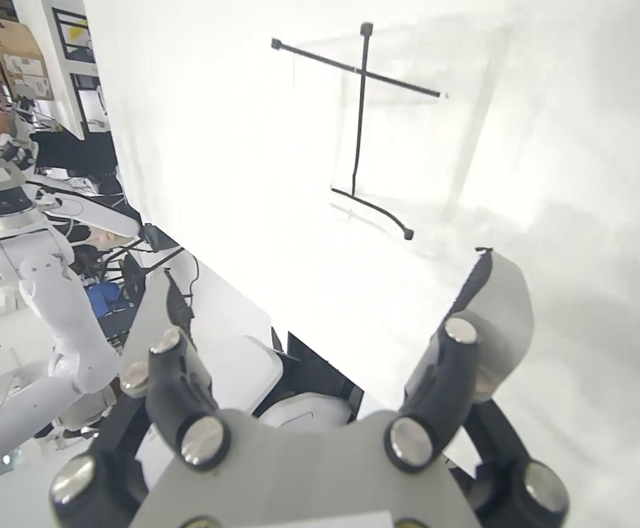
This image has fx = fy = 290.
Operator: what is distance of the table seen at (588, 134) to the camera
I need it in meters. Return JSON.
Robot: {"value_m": 0.115}
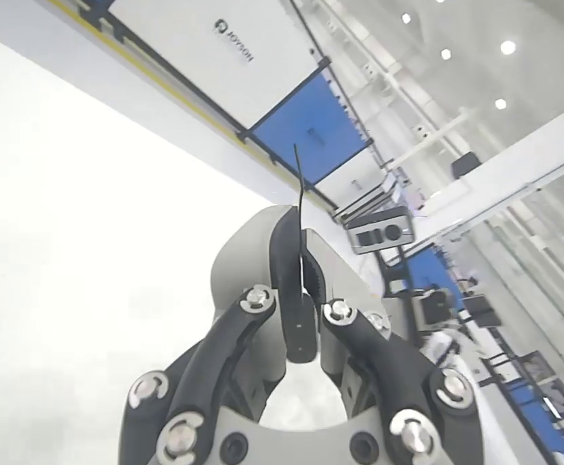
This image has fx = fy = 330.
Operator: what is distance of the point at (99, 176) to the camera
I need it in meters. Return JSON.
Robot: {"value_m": 0.392}
